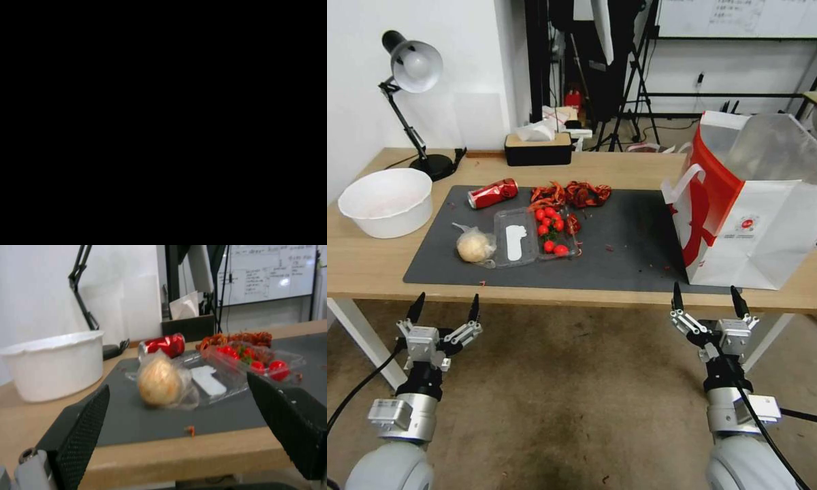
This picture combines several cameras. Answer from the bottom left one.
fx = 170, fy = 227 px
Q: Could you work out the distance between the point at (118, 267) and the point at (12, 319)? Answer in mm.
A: 372 mm.
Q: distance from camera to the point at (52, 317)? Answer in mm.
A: 574 mm.
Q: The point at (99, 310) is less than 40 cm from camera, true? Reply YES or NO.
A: NO.
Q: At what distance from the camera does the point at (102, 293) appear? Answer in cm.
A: 60.1 cm.
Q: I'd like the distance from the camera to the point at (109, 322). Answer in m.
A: 0.623 m.
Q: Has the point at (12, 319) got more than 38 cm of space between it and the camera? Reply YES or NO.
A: YES.
